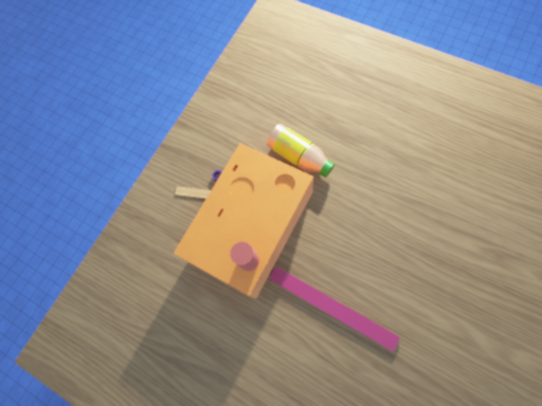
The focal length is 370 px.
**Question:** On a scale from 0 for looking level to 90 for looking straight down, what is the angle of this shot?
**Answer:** 72°

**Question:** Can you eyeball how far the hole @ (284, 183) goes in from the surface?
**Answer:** 0.7 cm

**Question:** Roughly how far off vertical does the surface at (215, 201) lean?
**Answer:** 90°

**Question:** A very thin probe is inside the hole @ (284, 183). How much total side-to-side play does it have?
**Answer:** 3.4 cm

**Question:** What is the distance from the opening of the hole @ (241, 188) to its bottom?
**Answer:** 0.3 cm

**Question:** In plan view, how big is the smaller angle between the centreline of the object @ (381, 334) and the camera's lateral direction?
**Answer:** 30°

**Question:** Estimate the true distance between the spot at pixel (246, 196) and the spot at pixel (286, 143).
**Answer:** 12.9 cm

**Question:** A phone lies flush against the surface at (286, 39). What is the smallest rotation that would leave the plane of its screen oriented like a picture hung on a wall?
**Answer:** 90°

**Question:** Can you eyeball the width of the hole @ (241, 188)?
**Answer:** 4.2 cm

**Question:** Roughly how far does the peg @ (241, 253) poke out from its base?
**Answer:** 6.8 cm

